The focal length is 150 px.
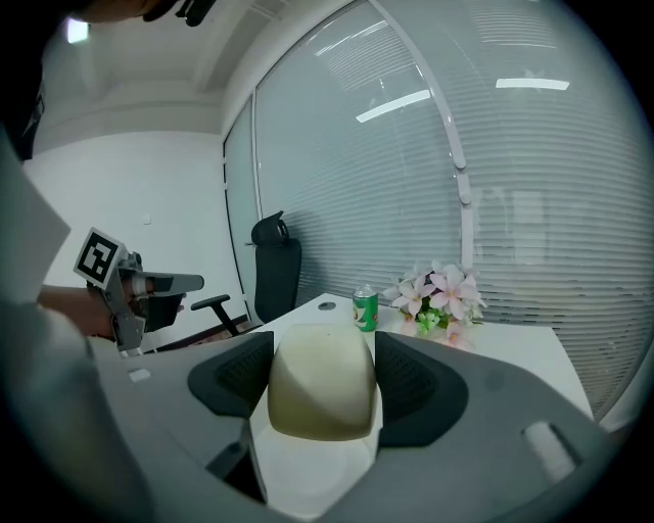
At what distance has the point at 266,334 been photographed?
8.4 cm

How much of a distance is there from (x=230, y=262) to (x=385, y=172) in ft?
6.240

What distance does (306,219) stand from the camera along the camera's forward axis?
754 mm

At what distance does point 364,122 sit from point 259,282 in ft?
3.186

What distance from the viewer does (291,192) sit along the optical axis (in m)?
0.780

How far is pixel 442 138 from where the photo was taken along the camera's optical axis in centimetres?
30.9

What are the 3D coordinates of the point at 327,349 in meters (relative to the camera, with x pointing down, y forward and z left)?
(0.047, 0.074, 0.000)

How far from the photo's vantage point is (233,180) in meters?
1.337

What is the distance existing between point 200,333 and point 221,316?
123.4cm

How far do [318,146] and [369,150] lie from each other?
26.0cm

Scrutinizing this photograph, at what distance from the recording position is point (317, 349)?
0.074 meters

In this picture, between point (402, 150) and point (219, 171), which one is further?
point (219, 171)

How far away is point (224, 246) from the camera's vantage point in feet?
5.456

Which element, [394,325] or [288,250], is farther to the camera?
[288,250]

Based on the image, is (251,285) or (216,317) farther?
(216,317)

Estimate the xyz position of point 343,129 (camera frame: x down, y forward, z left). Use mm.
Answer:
(-512, 502, -68)

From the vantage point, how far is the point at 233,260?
1743 mm

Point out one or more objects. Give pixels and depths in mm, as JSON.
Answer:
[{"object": "green can", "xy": [365, 307], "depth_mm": 361}, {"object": "black office chair", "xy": [275, 265], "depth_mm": 771}, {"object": "bun", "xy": [319, 384], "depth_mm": 61}]
